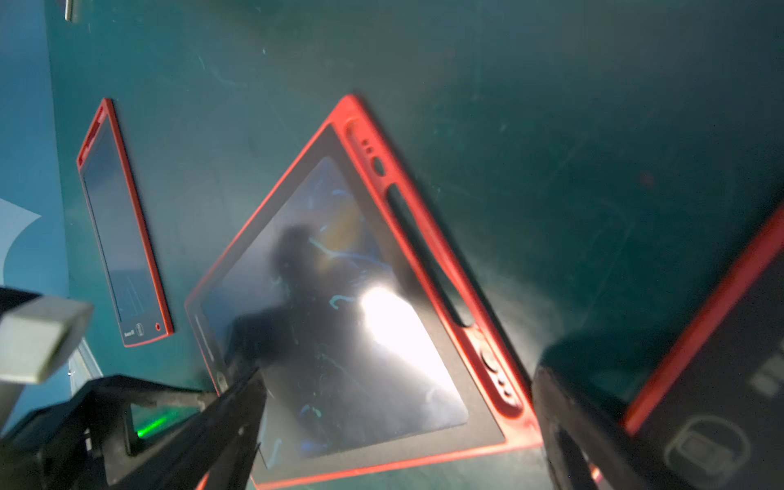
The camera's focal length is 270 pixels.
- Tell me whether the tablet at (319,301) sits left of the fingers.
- Yes
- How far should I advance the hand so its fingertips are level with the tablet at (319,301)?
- ~2.1 in
